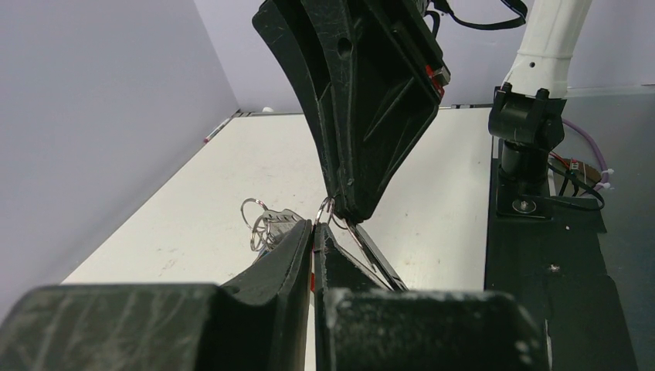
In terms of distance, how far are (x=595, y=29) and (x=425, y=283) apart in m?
0.58

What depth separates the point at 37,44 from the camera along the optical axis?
0.58 metres

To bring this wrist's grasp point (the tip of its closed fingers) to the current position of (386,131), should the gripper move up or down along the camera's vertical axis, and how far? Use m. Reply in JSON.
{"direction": "up", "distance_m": 0.047}

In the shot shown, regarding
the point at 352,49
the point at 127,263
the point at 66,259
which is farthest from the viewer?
the point at 66,259

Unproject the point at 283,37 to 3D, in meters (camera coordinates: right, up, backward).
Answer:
(-0.022, 0.080, -0.174)

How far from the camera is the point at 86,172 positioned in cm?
67.5

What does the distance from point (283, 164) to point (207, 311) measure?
707 mm

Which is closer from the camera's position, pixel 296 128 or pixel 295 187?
pixel 295 187

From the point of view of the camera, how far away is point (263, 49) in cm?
89.6

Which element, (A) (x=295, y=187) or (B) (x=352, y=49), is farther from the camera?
(A) (x=295, y=187)

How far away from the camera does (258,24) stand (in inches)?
7.06

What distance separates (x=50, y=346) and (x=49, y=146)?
0.76 m

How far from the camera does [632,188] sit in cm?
46.8

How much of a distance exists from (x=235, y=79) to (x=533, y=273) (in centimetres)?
90.3

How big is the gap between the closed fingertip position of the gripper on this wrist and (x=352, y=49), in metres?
0.08

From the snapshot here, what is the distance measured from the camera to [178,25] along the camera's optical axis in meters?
0.83

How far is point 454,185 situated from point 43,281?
770 millimetres

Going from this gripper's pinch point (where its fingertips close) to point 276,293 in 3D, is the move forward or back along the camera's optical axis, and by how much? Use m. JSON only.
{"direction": "back", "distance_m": 0.080}

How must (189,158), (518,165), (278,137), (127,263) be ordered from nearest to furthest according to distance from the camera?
(518,165)
(127,263)
(278,137)
(189,158)

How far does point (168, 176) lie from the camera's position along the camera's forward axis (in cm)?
85.4

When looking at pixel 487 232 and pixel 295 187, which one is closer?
pixel 487 232

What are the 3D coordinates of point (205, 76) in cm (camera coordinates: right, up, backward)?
(-33.7, 31.8, -93.1)

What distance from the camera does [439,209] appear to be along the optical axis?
52.5cm

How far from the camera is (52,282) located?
2.081ft

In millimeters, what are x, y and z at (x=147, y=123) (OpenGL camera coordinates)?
(-421, 157, -786)

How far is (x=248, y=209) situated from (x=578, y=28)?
1.843 feet

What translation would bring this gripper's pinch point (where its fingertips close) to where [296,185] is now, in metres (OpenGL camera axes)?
(-0.051, 0.026, -0.514)
